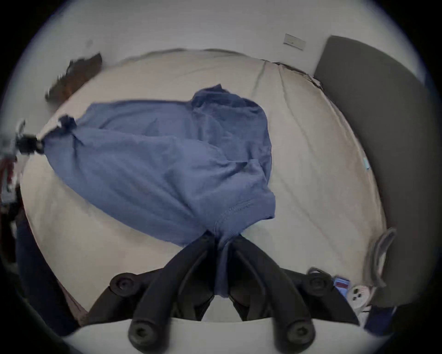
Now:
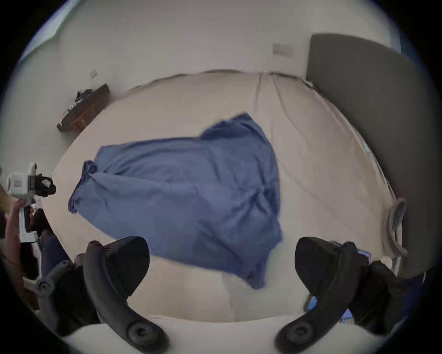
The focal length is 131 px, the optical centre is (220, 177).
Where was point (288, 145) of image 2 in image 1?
[284, 141]
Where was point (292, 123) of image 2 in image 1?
[293, 117]
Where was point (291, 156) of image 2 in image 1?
[286, 155]
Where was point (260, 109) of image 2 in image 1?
[258, 95]
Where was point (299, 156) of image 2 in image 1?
[296, 157]
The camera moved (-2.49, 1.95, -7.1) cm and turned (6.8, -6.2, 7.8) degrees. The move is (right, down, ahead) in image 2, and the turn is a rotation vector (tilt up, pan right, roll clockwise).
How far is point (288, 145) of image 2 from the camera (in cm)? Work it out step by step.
In image 1: (284, 141)
Lens distortion: too large to triangulate
Estimated depth ≈ 34.9 cm
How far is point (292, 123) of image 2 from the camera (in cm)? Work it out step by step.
In image 1: (293, 117)
Lens distortion: too large to triangulate
Estimated depth ≈ 42.0 cm
